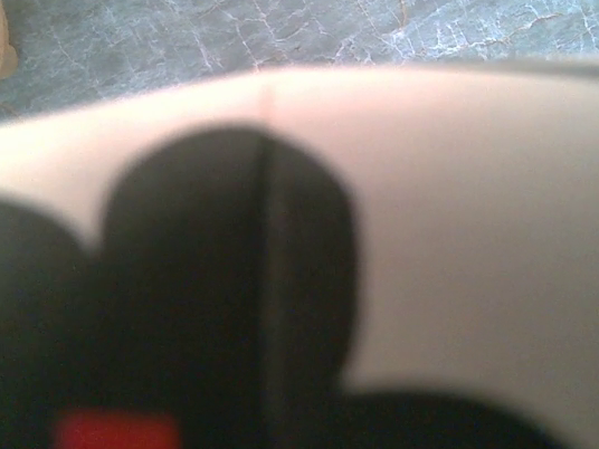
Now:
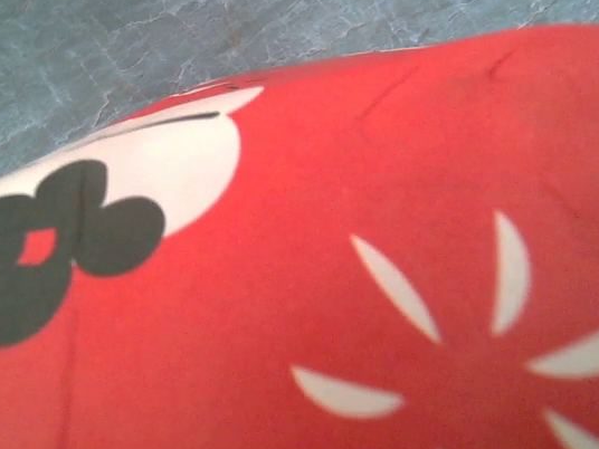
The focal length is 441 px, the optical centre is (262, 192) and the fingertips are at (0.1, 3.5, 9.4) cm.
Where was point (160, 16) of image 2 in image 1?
out of view
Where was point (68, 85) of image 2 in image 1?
[220, 49]
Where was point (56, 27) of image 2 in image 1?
out of view
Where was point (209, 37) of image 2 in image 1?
[377, 13]
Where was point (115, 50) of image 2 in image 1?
[274, 17]
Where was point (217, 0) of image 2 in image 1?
out of view
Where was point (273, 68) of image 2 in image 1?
[438, 56]
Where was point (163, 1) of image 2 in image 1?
out of view
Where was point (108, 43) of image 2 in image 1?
[269, 8]
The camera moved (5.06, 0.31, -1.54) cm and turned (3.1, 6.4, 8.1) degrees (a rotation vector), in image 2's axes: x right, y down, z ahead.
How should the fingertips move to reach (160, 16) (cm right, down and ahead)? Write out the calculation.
Match in image 1: out of view, so can't triangulate
Depth by eye: about 24.2 cm
Right of the camera = (x - centre x) * depth / focal length = (160 - 262) * 24.2 / 441 = -5.6 cm
Down from the camera = (y - centre y) * depth / focal length = (16 - 192) * 24.2 / 441 = -9.7 cm
From the fingertips = (right, down, depth) - fingertips = (-5.6, -9.7, 24.2) - (0.1, 3.5, 9.4) = (-5.7, -13.2, 14.8) cm
Between the fingers? no
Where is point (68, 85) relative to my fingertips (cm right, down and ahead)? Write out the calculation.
Match in image 1: (220, 49)
Lens distortion: small
Without the rotation = (220, 49) rotated by (-3.1, -6.4, -8.1) degrees = (152, 83)
Parallax in x = 152 - 68 = 84 px
Pixels from centre = 152 - 262 = -110 px
Depth = (focal length * move right - pixels from centre * move ahead) / parallax = (441 * 5.06 - (-110) * (-1.54)) / 84 = (2231.46 - 169.4) / 84 = 2062.06 / 84 = 24.5 cm
Right of the camera = (x - centre x) * depth / focal length = (68 - 262) * 24.5 / 441 = -10.8 cm
Down from the camera = (y - centre y) * depth / focal length = (85 - 192) * 24.5 / 441 = -5.9 cm
From the fingertips = (right, down, depth) - fingertips = (-10.8, -5.9, 24.5) - (0.1, 3.5, 9.4) = (-10.9, -9.4, 15.1) cm
Between the fingers? no
